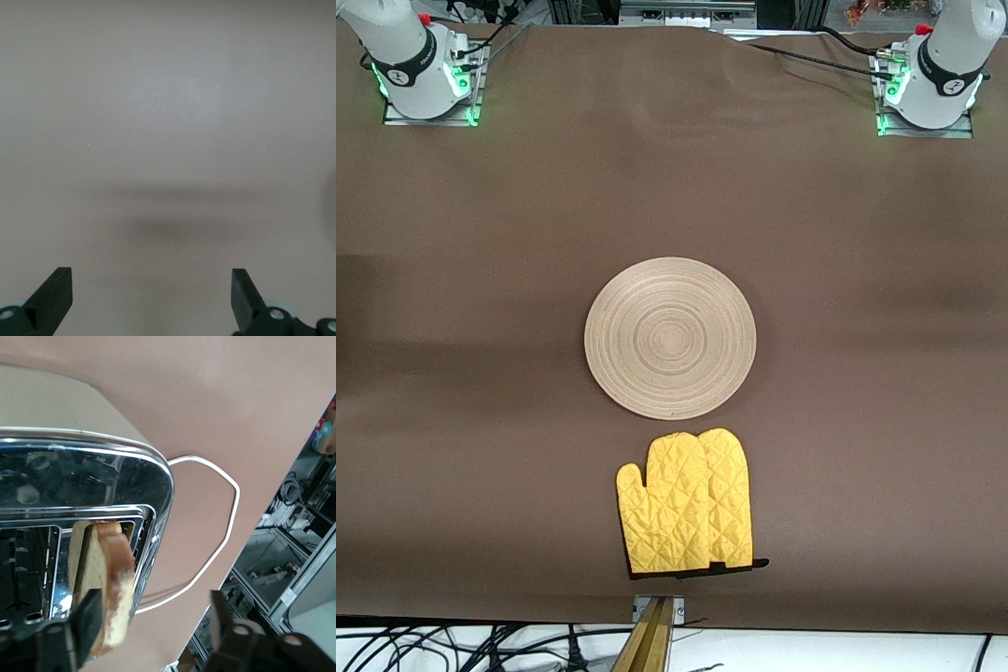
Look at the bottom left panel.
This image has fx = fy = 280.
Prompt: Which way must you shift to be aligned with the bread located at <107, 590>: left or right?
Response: Left, judging by the image.

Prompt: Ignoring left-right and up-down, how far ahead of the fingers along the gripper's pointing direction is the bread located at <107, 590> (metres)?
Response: 0.014 m from the fingertips.

